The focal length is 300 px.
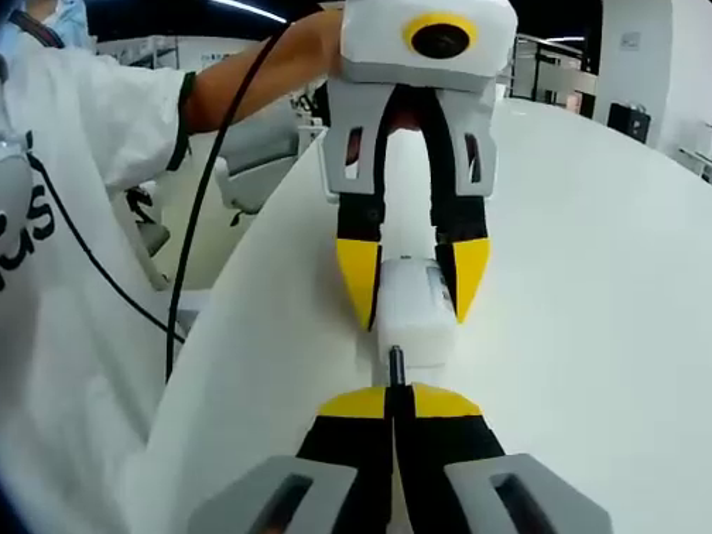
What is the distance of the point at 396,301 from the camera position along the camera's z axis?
134mm

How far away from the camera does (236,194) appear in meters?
1.18

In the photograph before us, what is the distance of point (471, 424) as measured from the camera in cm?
7.6

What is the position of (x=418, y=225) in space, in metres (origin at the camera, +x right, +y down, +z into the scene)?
(0.055, -0.037, 0.258)

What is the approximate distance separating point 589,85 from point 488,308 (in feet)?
12.32

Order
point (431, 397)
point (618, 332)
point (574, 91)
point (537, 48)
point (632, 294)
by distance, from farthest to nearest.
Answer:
point (537, 48) → point (574, 91) → point (632, 294) → point (618, 332) → point (431, 397)

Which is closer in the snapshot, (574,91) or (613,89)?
(613,89)

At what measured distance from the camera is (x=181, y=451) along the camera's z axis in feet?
0.36

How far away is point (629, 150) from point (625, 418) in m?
0.94

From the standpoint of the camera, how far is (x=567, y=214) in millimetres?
261

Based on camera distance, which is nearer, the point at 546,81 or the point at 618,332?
the point at 618,332

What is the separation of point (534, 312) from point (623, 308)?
79 mm

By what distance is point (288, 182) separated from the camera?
36.0cm

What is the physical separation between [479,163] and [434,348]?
0.315ft

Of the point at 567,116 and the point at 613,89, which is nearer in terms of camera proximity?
the point at 567,116

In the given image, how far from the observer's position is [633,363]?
11.4 cm

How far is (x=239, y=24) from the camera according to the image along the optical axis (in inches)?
152.97

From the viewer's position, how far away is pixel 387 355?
0.14 m

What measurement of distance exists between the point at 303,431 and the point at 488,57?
0.19 meters

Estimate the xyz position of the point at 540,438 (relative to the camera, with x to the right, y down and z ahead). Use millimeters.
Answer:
(81, 81, 101)

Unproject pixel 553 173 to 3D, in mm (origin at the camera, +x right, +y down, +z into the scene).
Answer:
(295, -143, 364)

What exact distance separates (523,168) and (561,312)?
0.993ft

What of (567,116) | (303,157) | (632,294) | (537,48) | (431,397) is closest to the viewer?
(431,397)
